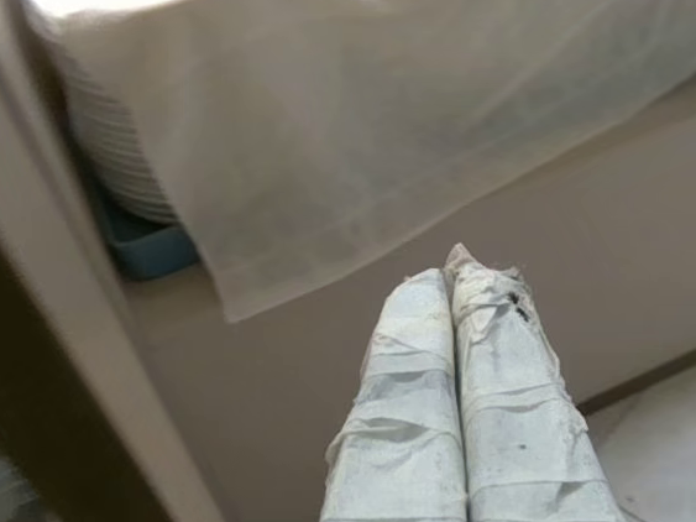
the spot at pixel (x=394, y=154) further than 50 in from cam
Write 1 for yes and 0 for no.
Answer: 0
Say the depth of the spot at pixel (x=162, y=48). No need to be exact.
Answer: That's 24 in.
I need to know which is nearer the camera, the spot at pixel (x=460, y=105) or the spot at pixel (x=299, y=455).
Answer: Going with the spot at pixel (x=460, y=105).
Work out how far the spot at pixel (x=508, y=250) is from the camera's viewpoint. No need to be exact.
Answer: About 30 in from the camera.
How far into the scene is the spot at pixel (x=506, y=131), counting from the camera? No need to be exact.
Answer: Around 28 in.
